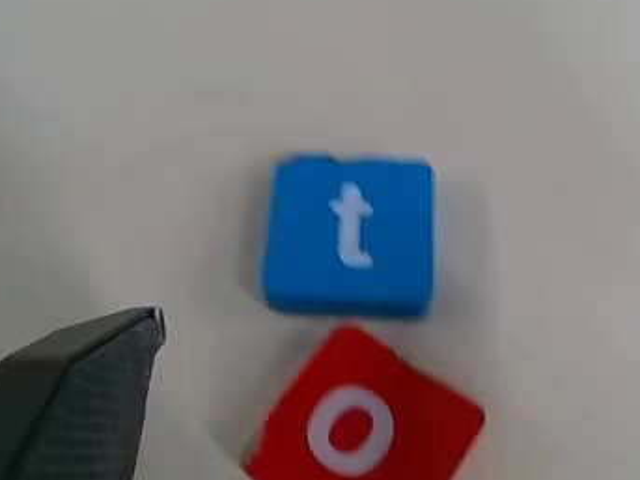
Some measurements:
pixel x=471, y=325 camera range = 5.6 inches
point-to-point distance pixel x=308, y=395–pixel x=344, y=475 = 0.6 inches
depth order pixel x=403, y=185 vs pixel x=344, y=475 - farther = Pixel x=403, y=185
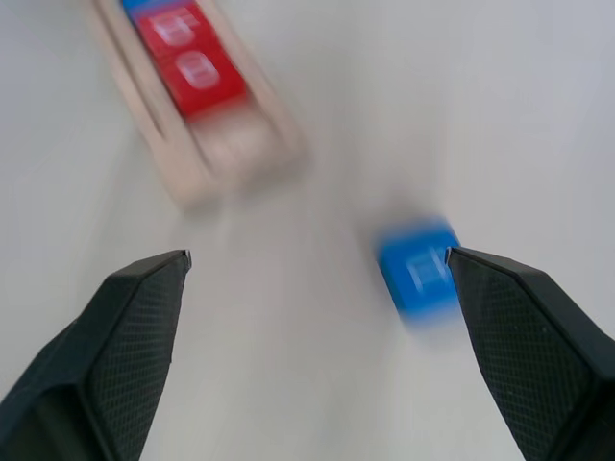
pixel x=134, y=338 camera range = 2.7 inches
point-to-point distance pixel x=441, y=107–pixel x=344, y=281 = 3.9 inches
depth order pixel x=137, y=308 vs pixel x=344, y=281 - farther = Pixel x=344, y=281
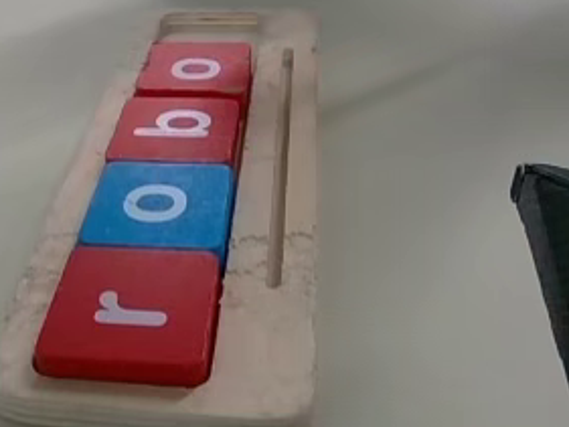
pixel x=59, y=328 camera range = 5.5 inches
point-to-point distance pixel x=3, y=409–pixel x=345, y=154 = 4.2 inches
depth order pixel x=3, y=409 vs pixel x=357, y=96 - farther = Pixel x=357, y=96
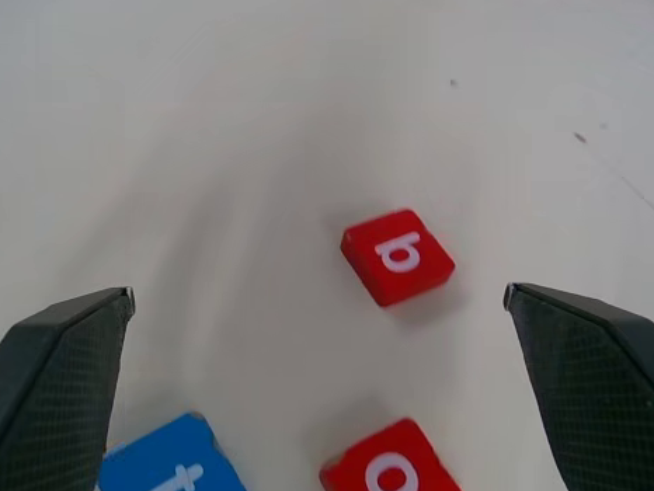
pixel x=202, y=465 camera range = 5.4 inches
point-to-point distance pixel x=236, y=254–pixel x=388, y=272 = 2.1 inches
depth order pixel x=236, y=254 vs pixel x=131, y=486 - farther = Pixel x=236, y=254
